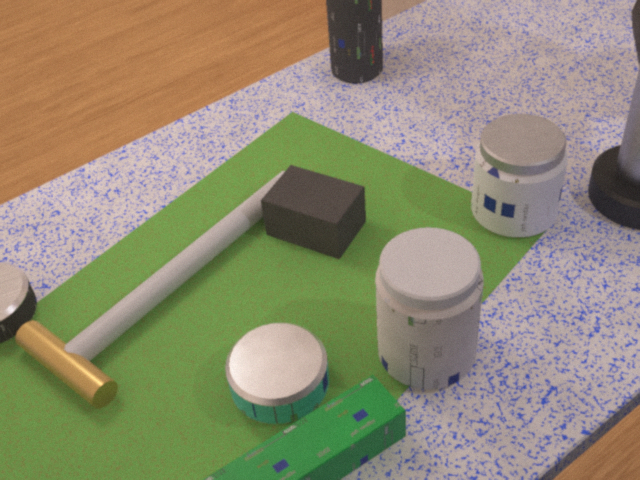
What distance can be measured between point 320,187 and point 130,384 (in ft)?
0.85

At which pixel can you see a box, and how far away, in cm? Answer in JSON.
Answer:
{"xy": [314, 211], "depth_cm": 77.7}

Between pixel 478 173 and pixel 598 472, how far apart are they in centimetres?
93.7

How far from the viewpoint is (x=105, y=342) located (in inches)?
28.56

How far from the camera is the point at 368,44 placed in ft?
3.19

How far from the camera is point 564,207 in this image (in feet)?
2.72

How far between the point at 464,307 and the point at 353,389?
110mm

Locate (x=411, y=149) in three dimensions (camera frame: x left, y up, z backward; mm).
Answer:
(-103, 102, -912)

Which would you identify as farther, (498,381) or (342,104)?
(342,104)

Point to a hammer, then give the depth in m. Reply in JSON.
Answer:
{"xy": [132, 309], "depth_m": 0.741}

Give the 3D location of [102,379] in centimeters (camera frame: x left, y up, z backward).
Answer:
(18.3, -11.7, -68.3)

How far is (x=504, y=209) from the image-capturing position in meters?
0.77

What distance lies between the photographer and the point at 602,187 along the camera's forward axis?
31.38 inches

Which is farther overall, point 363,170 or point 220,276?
point 363,170

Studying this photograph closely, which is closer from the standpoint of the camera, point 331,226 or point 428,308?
point 428,308

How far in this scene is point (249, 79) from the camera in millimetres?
2491

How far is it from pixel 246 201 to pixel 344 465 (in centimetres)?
31.4

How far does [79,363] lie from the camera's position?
0.70 m

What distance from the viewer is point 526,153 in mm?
744
